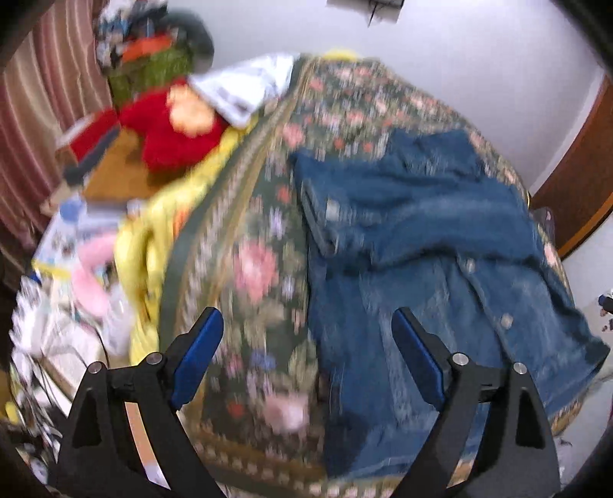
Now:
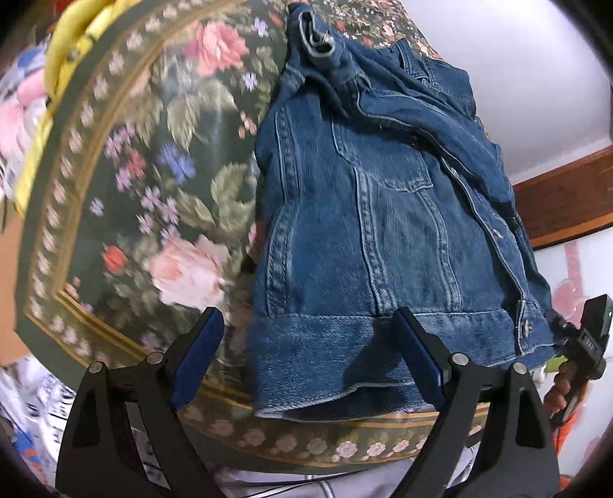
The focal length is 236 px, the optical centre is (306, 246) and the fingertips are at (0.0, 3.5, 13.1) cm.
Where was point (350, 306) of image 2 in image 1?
[382, 420]
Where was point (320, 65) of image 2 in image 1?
[333, 260]
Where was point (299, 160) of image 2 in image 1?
[338, 335]
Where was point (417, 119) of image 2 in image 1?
[424, 241]
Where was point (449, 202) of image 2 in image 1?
[462, 311]
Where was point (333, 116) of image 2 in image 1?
[359, 271]
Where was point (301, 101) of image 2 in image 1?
[331, 282]
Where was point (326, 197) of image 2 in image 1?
[362, 349]
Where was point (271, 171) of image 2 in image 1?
[322, 349]
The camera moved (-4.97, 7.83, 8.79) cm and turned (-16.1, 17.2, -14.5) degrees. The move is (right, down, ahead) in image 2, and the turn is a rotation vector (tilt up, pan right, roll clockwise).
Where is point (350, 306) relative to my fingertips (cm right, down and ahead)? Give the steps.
Same point in image 1: (382, 420)
Lens distortion: too large to triangulate
Depth ≈ 11.3 cm
Right of the camera ≈ 2.2 cm
Down from the camera ≈ 3.0 cm
From the fingertips = (right, down, depth) − fingertips = (2.2, 3.0, 11.3) − (0.0, 3.5, 13.1) = (2.2, -0.5, -1.8) cm
Would closing now pinch that exact spot? maybe
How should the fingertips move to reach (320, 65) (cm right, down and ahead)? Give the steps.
Same point in image 1: (333, 260)
Lens distortion: too large to triangulate
Depth ≈ 15.4 cm
Right of the camera ≈ 1.2 cm
Down from the camera ≈ -15.2 cm
From the fingertips = (right, down, depth) − fingertips = (1.2, -15.2, 15.4) − (0.0, 3.5, 13.1) = (1.2, -18.7, 2.3) cm
Would closing now pinch that exact spot? no
